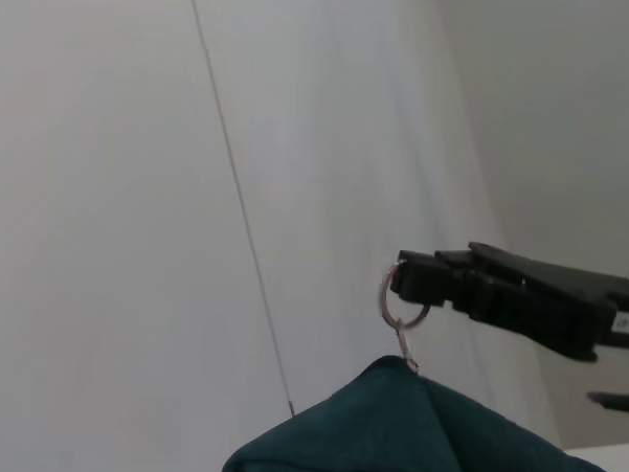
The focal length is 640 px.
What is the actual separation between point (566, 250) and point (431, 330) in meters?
0.703

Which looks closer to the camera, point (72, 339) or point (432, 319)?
point (72, 339)

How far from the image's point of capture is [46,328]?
0.458 metres

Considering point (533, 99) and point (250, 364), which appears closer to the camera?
point (250, 364)

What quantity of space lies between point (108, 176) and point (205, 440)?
0.806 feet

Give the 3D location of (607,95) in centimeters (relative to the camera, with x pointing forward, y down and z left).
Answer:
(156.3, -33.9, -70.7)

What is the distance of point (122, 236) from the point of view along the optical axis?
54.2 cm

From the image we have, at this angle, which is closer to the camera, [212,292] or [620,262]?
[212,292]

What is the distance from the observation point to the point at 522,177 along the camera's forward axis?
5.449 feet

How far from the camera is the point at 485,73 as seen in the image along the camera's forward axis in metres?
1.698

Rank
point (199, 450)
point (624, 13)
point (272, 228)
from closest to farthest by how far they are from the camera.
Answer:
1. point (199, 450)
2. point (272, 228)
3. point (624, 13)

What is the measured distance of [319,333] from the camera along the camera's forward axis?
77.1 cm

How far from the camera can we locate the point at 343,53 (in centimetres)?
106.4

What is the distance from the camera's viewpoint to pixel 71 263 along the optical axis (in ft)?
1.610

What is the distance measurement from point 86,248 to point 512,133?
54.39 inches

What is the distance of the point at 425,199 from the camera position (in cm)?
123.0

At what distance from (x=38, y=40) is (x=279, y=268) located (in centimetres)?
34.3

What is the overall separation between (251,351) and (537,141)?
122.8 cm

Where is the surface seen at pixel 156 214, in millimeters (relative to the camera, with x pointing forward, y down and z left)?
(583, -20, 145)

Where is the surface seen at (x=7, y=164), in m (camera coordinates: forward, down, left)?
(0.466, -0.052, 0.223)

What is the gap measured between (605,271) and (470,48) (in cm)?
67.1

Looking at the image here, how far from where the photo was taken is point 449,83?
5.250 feet

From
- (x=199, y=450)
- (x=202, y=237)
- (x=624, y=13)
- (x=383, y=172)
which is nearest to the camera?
(x=199, y=450)
